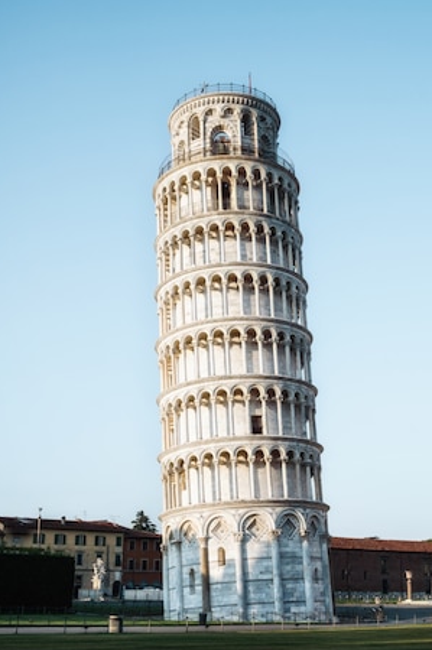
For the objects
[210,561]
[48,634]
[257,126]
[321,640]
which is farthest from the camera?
[257,126]

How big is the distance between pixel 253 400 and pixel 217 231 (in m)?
13.2

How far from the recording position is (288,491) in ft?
195

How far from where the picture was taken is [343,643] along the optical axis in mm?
27654

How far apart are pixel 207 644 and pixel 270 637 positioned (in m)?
5.92

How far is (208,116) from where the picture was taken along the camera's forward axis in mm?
69700

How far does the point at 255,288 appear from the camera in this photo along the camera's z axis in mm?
63448

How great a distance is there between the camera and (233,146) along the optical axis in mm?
67927

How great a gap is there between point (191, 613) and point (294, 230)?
30012 mm

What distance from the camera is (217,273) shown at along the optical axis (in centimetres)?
6336

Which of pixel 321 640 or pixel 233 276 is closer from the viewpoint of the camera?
pixel 321 640

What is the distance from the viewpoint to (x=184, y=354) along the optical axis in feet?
210

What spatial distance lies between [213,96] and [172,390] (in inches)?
955

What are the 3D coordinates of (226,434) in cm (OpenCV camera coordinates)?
(72, 774, 6028)

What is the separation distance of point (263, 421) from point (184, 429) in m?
6.17

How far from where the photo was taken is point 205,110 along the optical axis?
69668 mm

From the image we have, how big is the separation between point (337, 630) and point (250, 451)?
20.4 meters

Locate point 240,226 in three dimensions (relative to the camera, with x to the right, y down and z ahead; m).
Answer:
(1.86, -7.42, 64.40)

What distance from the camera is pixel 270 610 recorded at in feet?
186

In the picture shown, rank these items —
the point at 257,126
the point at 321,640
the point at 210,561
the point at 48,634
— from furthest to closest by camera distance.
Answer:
1. the point at 257,126
2. the point at 210,561
3. the point at 48,634
4. the point at 321,640

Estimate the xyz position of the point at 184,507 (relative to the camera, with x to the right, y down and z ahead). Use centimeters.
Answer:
(-229, 1312, 6086)

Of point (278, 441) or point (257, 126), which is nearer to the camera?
point (278, 441)
